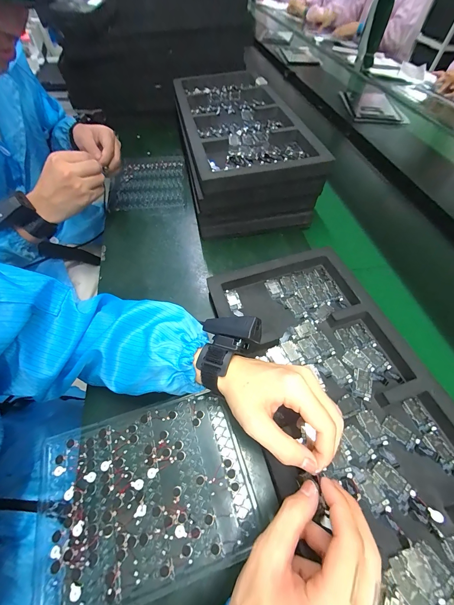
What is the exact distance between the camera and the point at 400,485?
265 mm

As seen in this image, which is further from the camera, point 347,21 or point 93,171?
point 347,21

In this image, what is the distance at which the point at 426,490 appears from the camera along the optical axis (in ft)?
0.865

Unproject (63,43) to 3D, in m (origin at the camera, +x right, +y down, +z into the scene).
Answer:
(-0.406, -0.641, 0.633)

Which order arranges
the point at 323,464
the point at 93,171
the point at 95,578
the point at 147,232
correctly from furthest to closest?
the point at 147,232, the point at 93,171, the point at 95,578, the point at 323,464

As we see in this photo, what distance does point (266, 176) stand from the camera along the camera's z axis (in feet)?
1.333

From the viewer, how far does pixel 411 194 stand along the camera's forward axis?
615 mm

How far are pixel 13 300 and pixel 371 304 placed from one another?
1.441 ft

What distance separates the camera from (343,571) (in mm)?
159

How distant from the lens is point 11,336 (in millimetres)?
257

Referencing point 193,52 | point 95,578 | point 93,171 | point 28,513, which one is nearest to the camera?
point 95,578

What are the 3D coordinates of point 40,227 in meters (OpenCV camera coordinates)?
(-0.314, -0.126, 0.429)

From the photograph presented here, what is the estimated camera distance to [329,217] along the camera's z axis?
1.756 ft

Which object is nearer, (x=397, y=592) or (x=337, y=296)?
(x=397, y=592)

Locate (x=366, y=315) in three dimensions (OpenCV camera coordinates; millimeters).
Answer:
(200, 19, 366)

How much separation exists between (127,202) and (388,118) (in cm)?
92.0

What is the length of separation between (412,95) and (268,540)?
5.155 feet

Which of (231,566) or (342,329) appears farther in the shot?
(342,329)

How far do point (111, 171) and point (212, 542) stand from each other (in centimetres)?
58.5

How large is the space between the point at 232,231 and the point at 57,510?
463 millimetres

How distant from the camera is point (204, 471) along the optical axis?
290mm

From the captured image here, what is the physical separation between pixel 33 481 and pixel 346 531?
0.394m

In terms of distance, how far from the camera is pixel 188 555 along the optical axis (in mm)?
249
